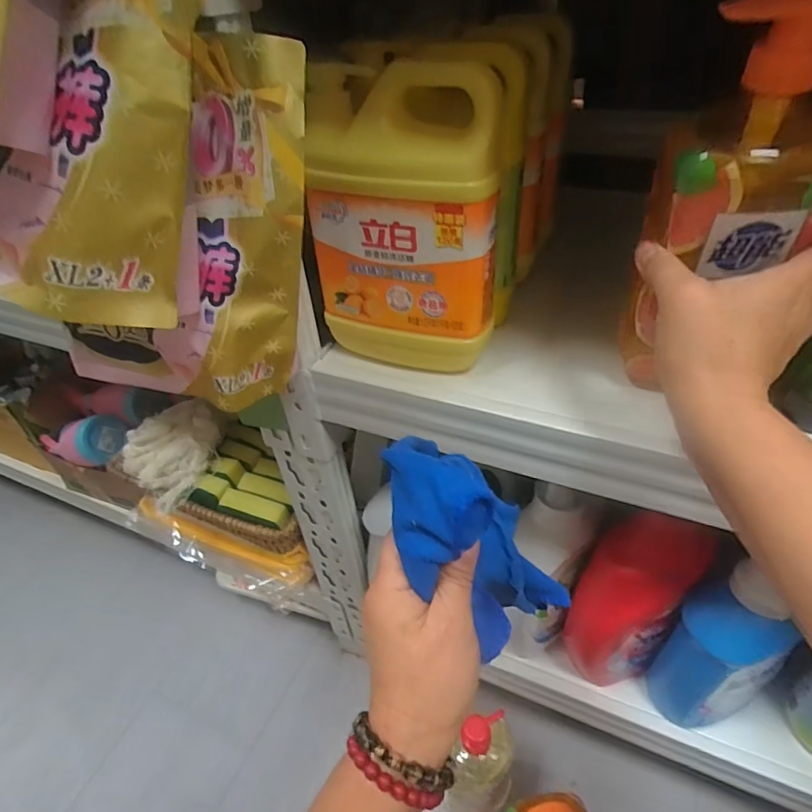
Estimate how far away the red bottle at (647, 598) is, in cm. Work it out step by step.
Edges: (685, 520), (583, 678)
Physical span ≈ 21.0 cm
Apparent span = √((685 - 583)² + (678 - 520)²) = 188 px
Focal length ≈ 530 px
Distance from the camera = focal length · physical span / apparent span = 530 · 21.0 / 188 = 59.2 cm
